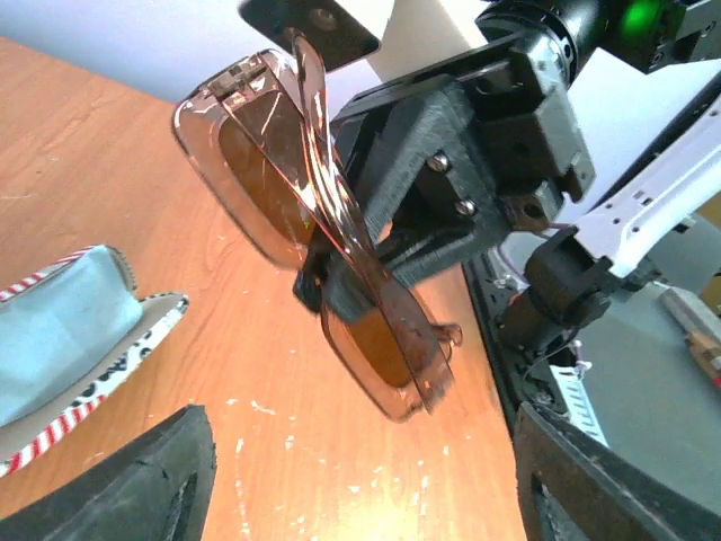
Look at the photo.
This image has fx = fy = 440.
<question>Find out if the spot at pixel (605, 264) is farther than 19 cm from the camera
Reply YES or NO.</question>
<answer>YES.</answer>
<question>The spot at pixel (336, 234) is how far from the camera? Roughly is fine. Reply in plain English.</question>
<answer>It's about 14 cm away.</answer>
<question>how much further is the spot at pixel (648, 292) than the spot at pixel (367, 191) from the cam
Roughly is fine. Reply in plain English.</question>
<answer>It's 70 cm farther away.</answer>
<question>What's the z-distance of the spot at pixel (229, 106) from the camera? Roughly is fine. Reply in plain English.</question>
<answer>Looks like 12 cm.</answer>
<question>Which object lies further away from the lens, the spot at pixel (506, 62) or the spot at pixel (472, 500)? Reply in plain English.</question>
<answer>I think the spot at pixel (472, 500).</answer>
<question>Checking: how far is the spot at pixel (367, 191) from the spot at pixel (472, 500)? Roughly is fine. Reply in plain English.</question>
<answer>Straight line: 32 cm.</answer>
